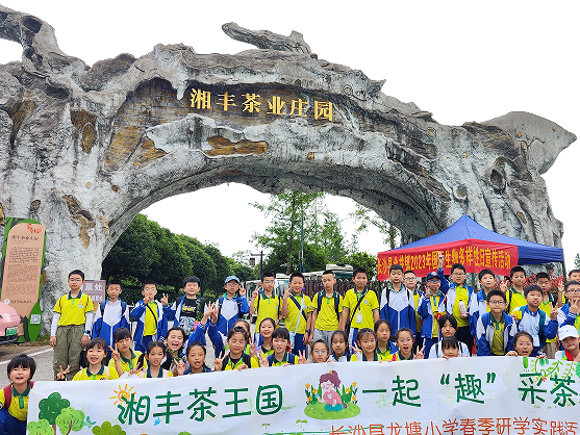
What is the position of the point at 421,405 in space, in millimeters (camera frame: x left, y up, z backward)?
(-1068, -1518, -4247)

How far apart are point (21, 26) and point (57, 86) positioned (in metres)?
2.22

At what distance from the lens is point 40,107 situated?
12.4 meters

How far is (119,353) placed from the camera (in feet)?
15.9

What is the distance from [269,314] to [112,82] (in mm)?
8730

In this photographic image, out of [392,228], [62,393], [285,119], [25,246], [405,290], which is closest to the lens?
[62,393]

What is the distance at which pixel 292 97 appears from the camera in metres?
13.3

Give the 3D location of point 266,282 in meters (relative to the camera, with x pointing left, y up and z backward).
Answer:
(0.27, -0.76, -6.22)

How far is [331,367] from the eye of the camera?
4.28m

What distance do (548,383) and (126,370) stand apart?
3.55 m

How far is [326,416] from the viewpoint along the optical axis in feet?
13.9

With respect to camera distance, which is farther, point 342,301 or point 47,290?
point 47,290

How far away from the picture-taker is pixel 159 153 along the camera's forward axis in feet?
41.6

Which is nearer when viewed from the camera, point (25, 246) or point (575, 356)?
point (575, 356)

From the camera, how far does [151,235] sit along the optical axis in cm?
2717

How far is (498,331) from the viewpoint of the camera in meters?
5.14

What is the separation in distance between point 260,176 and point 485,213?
6290 mm

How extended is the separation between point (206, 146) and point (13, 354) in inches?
235

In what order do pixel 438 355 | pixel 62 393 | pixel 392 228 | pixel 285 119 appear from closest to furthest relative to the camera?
pixel 62 393 < pixel 438 355 < pixel 285 119 < pixel 392 228

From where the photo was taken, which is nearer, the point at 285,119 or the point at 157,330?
the point at 157,330

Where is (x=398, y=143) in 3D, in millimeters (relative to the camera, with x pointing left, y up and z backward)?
(-2932, 2014, -13867)

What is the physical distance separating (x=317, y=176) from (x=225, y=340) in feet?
29.4

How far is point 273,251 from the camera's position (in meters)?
30.9
